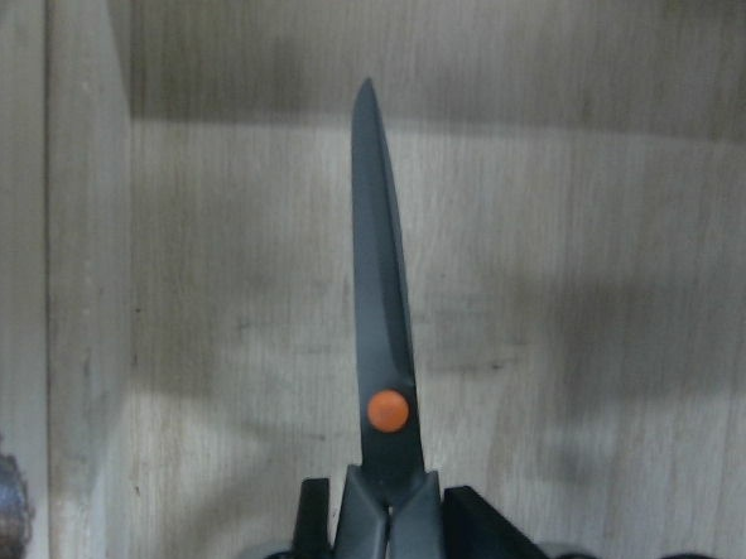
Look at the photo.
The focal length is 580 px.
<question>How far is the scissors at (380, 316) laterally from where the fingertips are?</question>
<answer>left 0.4 cm</answer>
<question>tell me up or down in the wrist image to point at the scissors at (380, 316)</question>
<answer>up</answer>
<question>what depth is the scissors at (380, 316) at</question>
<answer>approximately 14.4 cm</answer>
